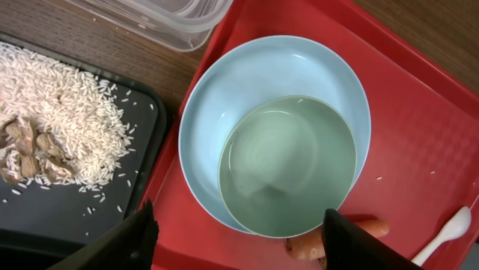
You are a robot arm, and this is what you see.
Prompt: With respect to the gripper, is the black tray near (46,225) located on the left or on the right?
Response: Left.

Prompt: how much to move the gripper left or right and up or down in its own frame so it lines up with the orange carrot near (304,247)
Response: 63 millimeters to the right / 127 millimeters down.

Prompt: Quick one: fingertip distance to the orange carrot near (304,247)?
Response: Approximately 169 millimeters.

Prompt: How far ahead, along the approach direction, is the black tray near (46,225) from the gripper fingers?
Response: Approximately 83 millimeters.

